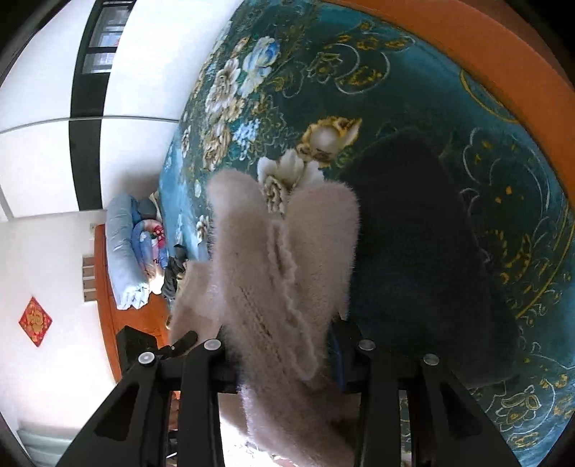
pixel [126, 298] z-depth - 114 centimetres
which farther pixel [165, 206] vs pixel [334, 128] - Pixel [165, 206]
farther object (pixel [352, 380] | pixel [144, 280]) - Pixel [144, 280]
